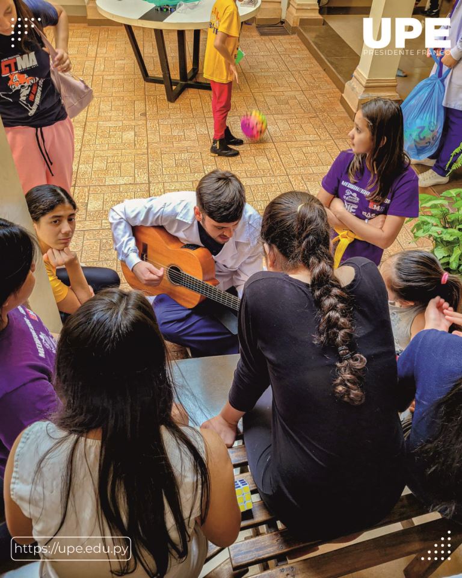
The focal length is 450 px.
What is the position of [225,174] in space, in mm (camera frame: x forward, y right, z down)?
(2225, -25, -563)

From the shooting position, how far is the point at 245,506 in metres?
1.51

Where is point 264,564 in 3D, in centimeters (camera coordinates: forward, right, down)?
(166, 12, 101)

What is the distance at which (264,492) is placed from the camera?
4.84 feet

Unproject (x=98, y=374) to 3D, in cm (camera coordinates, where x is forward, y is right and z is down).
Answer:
(99, -29, 19)

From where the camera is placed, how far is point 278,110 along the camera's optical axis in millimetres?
5129

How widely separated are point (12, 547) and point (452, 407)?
136cm

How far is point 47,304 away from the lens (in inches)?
80.6

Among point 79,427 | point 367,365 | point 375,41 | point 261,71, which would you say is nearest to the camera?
point 79,427

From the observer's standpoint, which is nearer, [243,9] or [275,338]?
[275,338]

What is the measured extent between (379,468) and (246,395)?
48cm

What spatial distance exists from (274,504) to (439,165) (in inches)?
149

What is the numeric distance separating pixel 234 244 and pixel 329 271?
1.17m

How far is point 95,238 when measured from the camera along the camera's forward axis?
11.2 ft

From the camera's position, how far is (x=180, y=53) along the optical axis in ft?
17.1

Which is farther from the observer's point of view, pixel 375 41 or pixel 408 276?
pixel 375 41

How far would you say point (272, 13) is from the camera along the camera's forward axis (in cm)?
690

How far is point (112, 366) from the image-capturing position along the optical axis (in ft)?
3.24

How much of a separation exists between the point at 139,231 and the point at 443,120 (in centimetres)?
295

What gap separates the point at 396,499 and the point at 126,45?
6.64 metres

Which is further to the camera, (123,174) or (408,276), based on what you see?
(123,174)

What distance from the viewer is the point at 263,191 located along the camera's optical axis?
3.98 meters

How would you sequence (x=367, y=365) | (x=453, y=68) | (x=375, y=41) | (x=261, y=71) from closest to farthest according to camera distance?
(x=367, y=365) < (x=453, y=68) < (x=375, y=41) < (x=261, y=71)
